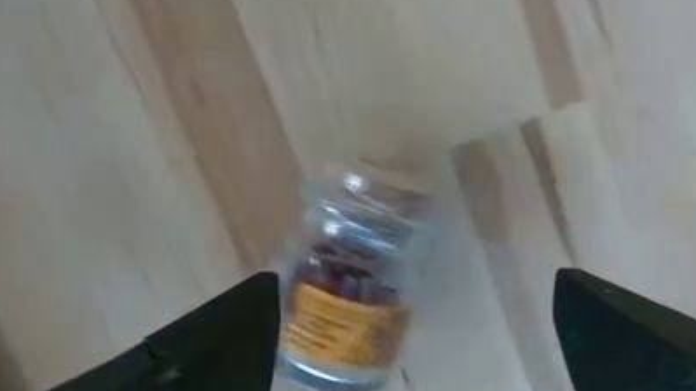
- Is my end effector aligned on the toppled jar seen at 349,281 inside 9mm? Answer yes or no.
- no
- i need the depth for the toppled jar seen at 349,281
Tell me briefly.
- Looking through the camera, the toppled jar seen at 349,281 is about 147mm away.
